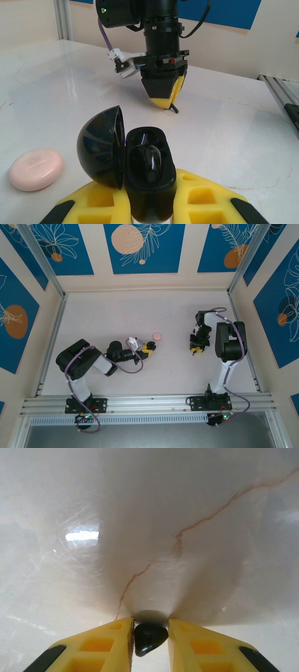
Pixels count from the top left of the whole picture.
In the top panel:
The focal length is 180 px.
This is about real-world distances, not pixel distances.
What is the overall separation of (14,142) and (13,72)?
0.25 m

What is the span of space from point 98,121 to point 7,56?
56.3cm

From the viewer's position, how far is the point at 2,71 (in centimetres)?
40.6

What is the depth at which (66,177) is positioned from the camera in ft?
0.66

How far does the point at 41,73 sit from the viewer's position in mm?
420

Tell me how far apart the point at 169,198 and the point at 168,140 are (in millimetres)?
209

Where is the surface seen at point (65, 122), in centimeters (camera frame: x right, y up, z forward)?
(-12.8, -1.7, 28.1)

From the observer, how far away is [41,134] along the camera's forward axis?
253 millimetres

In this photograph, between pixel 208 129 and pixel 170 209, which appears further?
pixel 208 129

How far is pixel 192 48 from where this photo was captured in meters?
0.62

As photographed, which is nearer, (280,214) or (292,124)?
(280,214)

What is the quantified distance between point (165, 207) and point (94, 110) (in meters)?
0.27

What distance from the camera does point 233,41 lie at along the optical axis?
57.3 cm

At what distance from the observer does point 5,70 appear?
0.41m

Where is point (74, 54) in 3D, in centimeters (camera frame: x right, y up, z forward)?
(-23.1, 17.6, 55.7)

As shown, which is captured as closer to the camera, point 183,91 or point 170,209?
point 170,209

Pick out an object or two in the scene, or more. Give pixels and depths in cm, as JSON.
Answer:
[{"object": "pale pink oval case", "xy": [36, 169], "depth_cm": 18.2}]

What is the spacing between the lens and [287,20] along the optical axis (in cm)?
51.0
